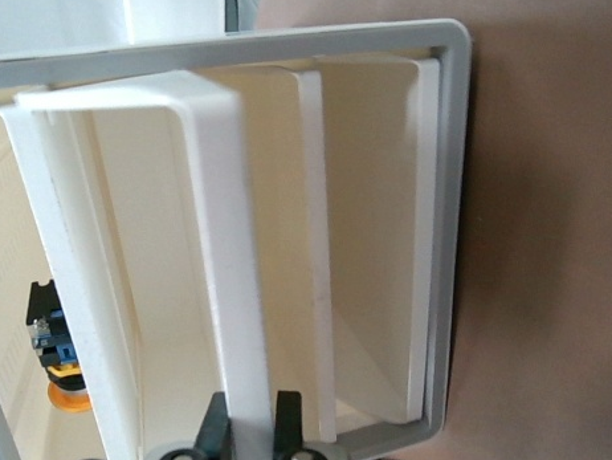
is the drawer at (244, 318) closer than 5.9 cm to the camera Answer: no
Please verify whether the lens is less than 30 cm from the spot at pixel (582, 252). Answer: yes
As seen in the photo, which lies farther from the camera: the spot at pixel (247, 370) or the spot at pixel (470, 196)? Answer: the spot at pixel (470, 196)
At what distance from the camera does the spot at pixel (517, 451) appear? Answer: 29.0 cm
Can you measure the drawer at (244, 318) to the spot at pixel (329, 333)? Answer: 19.0 cm
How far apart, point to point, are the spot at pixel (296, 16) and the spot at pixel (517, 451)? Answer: 45.1 cm
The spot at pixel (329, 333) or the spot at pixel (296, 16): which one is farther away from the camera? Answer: the spot at pixel (296, 16)
